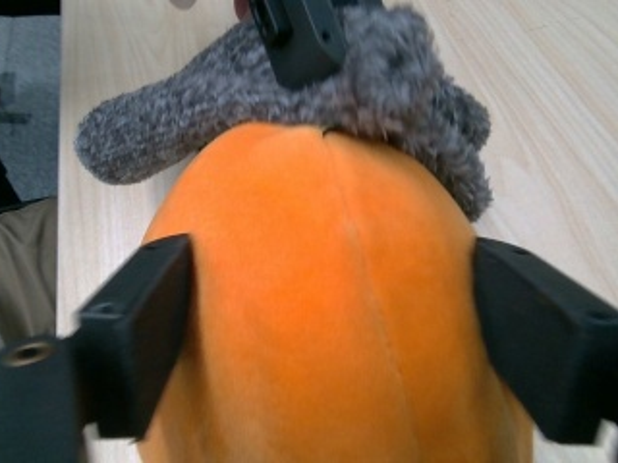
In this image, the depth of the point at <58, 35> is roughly 52.5 inches.
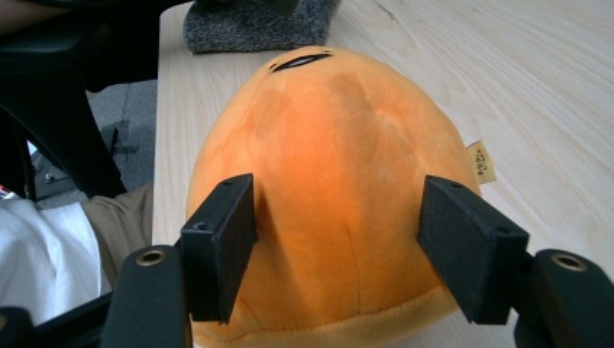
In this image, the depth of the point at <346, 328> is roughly 3.6 inches.
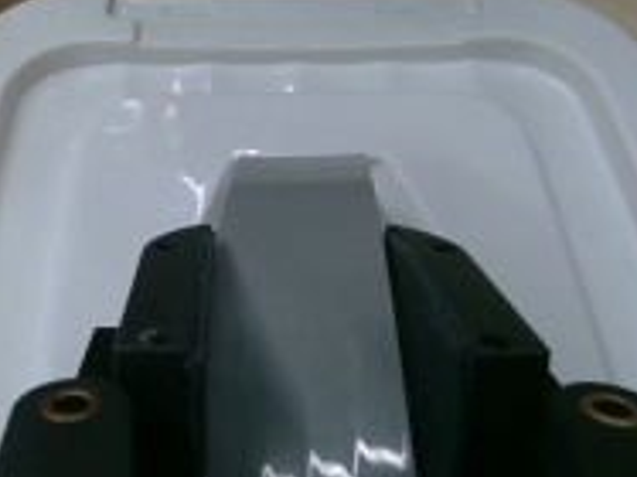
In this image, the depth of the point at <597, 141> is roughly 7.0 inches.
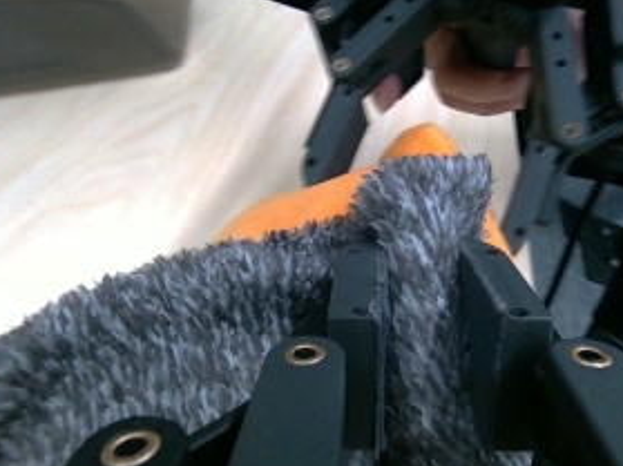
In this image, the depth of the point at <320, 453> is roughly 2.1 inches.
